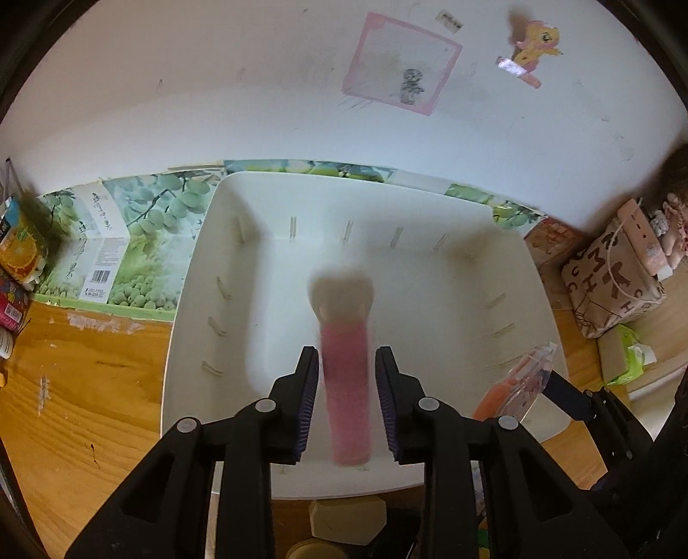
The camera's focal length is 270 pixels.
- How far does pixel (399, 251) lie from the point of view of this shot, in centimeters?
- approx. 29.8 centimeters
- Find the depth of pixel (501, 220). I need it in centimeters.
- approx. 26.2 centimeters
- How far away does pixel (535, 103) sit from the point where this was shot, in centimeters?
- approx. 13.9 centimeters
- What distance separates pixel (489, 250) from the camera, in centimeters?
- approx. 28.3 centimeters
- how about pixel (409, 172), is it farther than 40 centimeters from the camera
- no
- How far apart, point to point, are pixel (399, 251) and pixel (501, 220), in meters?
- approx. 0.131 meters
